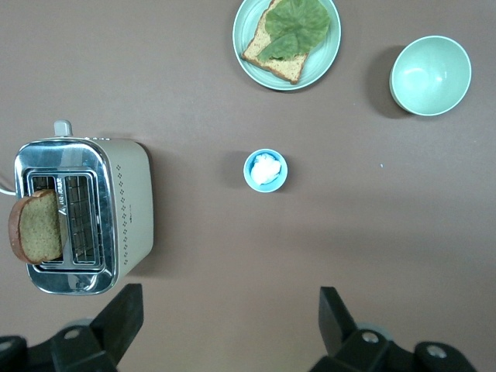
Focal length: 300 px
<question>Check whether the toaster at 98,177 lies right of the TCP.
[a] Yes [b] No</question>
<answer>[b] No</answer>
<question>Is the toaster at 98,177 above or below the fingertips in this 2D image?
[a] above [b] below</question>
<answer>[a] above</answer>
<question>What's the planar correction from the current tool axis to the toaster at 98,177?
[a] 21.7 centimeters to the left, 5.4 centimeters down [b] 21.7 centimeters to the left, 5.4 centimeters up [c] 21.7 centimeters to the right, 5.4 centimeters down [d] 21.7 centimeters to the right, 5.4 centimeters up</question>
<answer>[b] 21.7 centimeters to the left, 5.4 centimeters up</answer>
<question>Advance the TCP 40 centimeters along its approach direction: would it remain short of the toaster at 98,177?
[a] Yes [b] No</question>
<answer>[b] No</answer>
